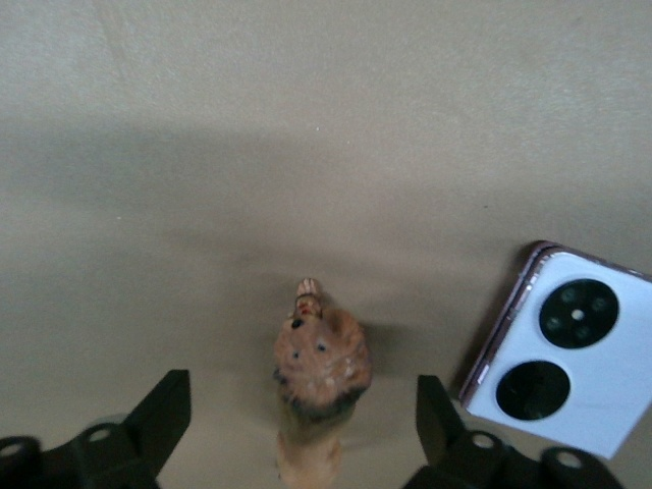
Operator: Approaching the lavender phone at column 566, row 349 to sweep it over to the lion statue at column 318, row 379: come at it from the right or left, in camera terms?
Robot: right
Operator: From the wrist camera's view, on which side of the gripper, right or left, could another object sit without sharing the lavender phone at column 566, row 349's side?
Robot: left
